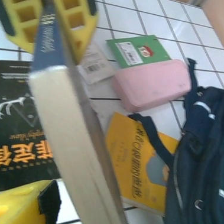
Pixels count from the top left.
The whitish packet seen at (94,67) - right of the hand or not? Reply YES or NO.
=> NO
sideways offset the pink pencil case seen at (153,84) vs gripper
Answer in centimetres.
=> 2.8 cm right
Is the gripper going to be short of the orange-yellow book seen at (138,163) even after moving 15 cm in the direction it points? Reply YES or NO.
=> YES
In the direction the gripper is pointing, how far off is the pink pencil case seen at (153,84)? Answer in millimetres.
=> 384 mm
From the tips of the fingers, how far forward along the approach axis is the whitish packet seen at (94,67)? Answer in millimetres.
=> 385 mm
